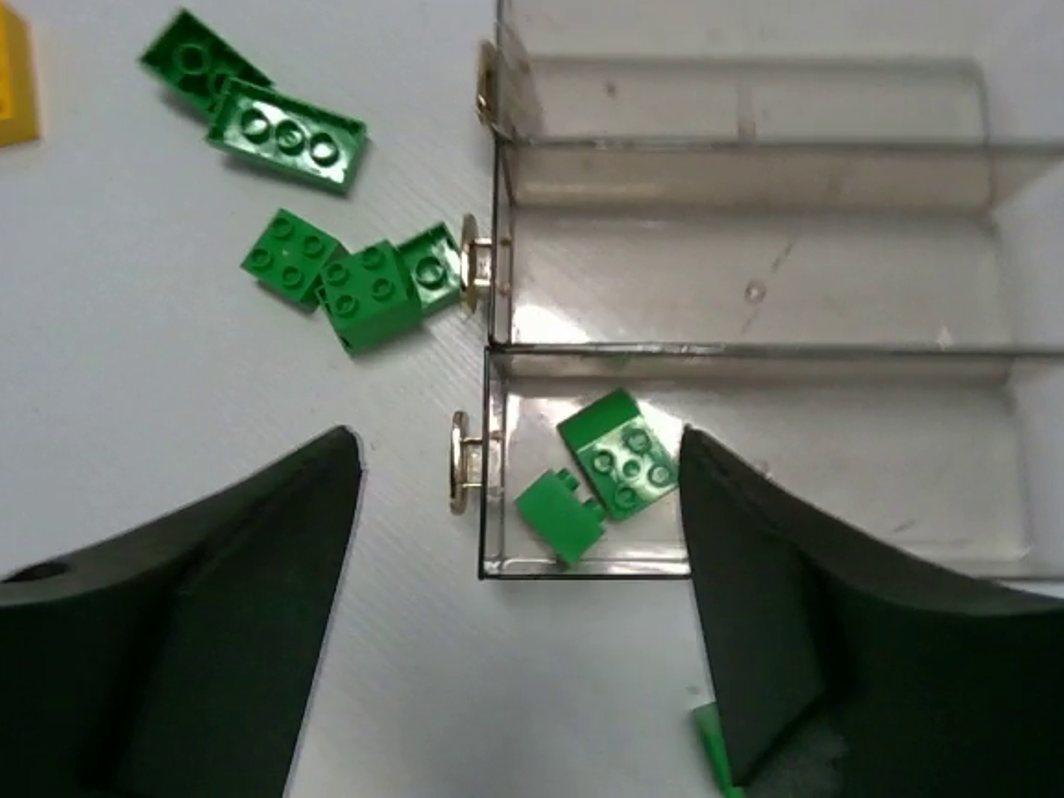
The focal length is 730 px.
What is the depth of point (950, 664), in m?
0.050
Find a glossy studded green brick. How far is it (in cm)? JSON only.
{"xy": [292, 252], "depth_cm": 30.9}
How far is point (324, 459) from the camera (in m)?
0.125
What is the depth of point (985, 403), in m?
0.310
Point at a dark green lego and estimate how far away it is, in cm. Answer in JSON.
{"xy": [608, 436], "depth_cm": 29.0}
